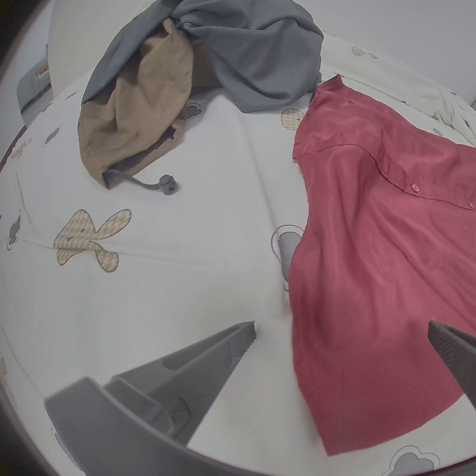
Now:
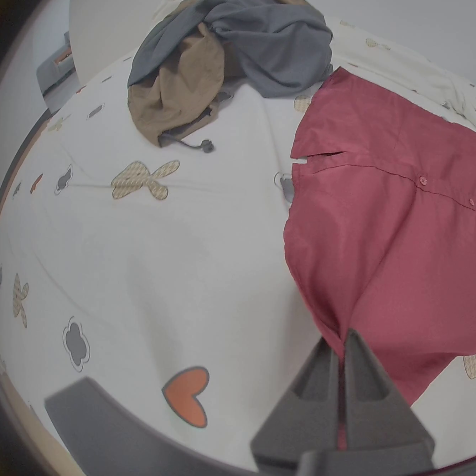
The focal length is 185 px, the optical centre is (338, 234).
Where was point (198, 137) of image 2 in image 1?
[156, 171]
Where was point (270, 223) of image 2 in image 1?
[270, 307]
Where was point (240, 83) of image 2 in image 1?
[214, 95]
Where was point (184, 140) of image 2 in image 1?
[137, 176]
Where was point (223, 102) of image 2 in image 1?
[191, 120]
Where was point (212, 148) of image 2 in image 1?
[174, 187]
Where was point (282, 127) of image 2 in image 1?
[268, 151]
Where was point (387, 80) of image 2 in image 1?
[375, 91]
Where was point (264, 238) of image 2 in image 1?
[266, 332]
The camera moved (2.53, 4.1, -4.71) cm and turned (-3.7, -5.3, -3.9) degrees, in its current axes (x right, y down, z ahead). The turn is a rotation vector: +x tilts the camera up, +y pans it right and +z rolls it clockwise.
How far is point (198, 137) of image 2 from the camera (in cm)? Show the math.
Match in image 1: (156, 171)
Lens distortion: too large to triangulate
Estimated depth ≈ 16.4 cm
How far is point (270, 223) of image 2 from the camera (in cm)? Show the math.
Match in image 1: (270, 307)
Lens distortion: too large to triangulate
Estimated depth ≈ 14.9 cm
